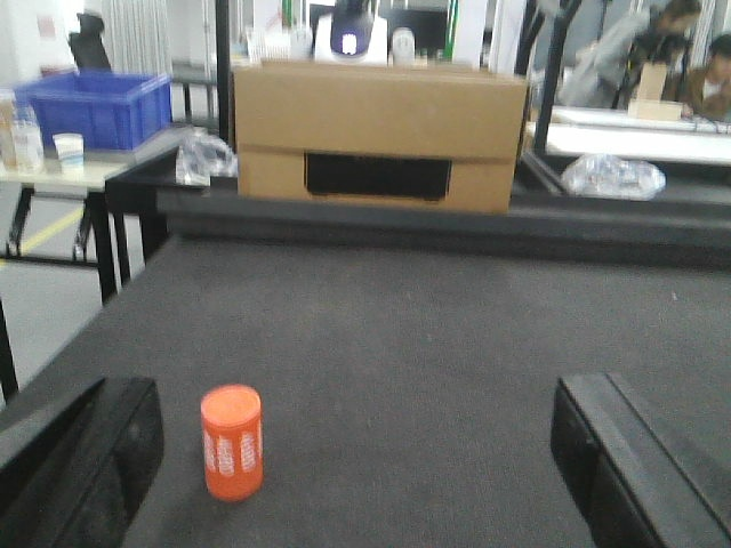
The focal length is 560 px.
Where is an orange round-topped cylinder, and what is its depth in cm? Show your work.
Pixel: (230, 408)
Endpoints: (230, 385), (234, 500)
Span in the image = √((234 − 230)² + (500 − 385)²) = 115 px
Physical span ≈ 9.2 cm
Distance = focal length × physical span ÷ span in the image = 560 × 9.2 ÷ 115 = 44.8 cm
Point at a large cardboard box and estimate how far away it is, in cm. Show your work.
Pixel: (409, 137)
Endpoints: (237, 125), (518, 143)
Span in the image = √((518 − 237)² + (143 − 125)²) = 282 px
Physical span ≈ 45.9 cm
Distance = focal length × physical span ÷ span in the image = 560 × 45.9 ÷ 282 = 91.1 cm
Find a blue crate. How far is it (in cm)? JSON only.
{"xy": [118, 111], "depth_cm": 152.6}
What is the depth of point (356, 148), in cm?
93.1
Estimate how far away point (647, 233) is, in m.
0.937
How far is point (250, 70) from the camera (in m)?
0.870
